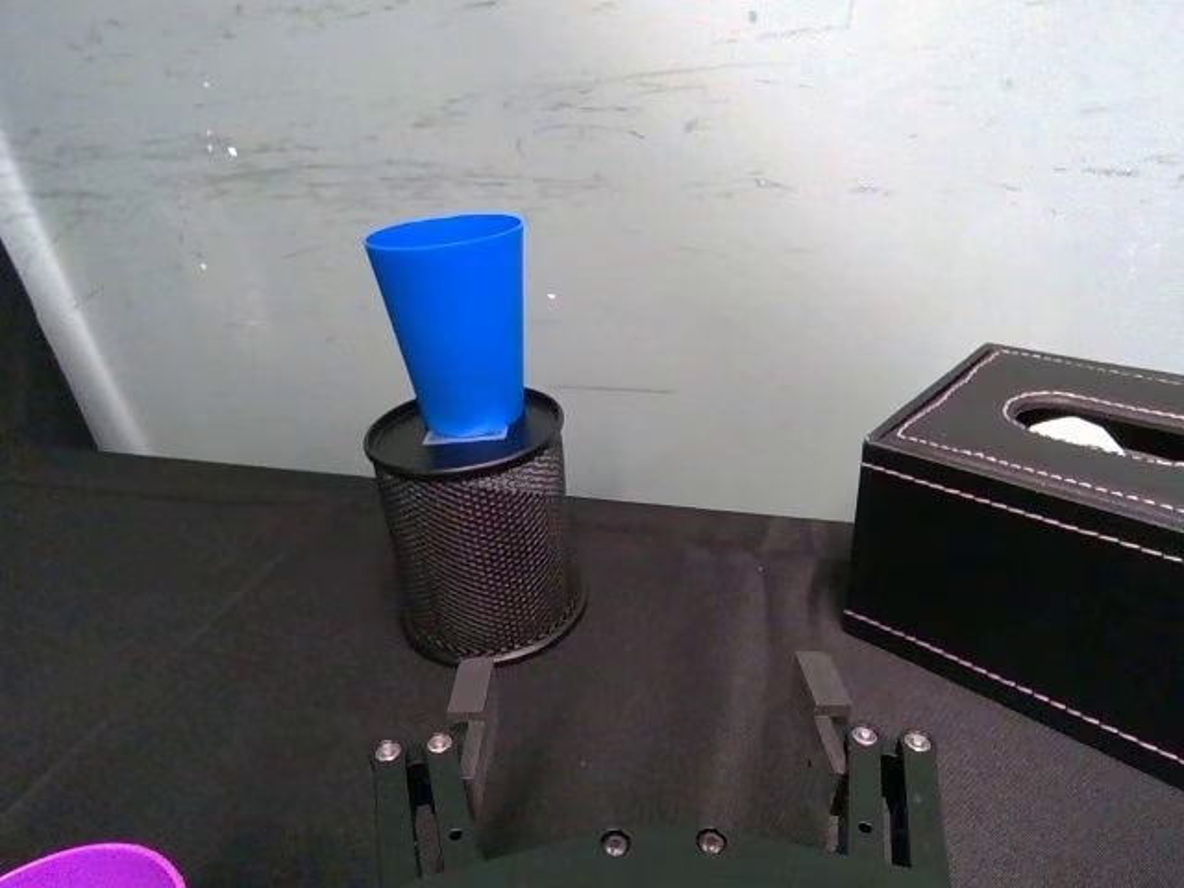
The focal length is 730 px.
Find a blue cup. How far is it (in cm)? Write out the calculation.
Position in the image: (454, 324)
Opposite edges: (393, 328), (524, 328)
Span in pixels = 524 - 393 = 131 px
Actual span ≈ 5.2 cm
Distance = focal length × actual span / span in pixels = 730 × 5.2 / 131 = 29.0 cm
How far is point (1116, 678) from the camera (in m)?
0.242
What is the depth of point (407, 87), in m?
0.626
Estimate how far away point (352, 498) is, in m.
0.459
